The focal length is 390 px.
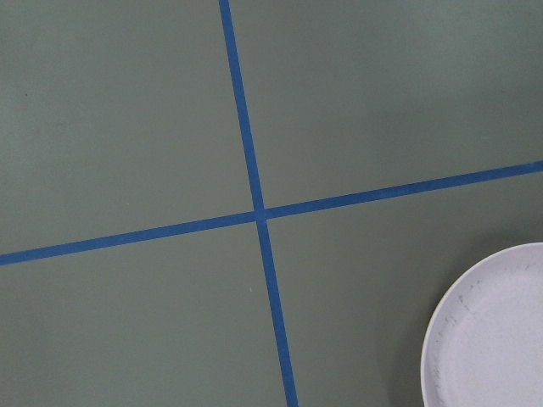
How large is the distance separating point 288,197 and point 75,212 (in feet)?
0.683

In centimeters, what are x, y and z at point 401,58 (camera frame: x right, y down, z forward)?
(13.1, -14.9, 39.8)

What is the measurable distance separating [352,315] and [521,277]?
160mm

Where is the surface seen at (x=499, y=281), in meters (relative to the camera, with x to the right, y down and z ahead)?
(0.209, 0.070, 0.363)

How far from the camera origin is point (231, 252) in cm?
37.7

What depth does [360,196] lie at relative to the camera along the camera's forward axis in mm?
382

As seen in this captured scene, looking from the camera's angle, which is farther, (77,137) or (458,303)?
(77,137)

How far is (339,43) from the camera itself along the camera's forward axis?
401 millimetres

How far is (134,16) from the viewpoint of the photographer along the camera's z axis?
408 millimetres

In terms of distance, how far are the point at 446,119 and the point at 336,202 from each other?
0.138 metres

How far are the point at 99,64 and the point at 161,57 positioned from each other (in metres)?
0.064

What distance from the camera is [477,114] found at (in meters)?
0.391

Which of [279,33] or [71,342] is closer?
[71,342]

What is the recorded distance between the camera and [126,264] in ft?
1.236

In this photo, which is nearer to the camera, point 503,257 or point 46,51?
point 503,257

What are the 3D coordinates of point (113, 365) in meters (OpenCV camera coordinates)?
(-0.147, 0.149, 0.366)

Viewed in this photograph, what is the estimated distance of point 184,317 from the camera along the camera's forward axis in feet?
1.215

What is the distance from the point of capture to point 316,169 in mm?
386

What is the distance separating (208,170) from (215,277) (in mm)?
105

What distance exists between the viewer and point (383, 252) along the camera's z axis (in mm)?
376

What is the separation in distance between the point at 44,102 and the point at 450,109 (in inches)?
16.04
